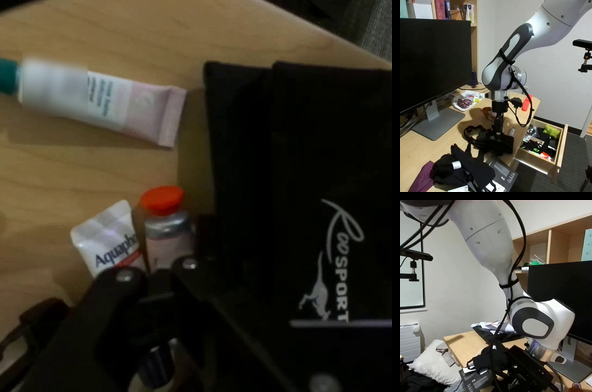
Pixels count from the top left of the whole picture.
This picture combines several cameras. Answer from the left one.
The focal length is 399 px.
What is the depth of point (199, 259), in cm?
12.4
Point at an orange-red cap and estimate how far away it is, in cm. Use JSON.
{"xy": [162, 199], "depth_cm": 16.2}
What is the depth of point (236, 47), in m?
0.171
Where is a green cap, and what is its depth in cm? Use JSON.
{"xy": [3, 76], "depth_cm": 13.0}
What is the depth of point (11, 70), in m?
0.131
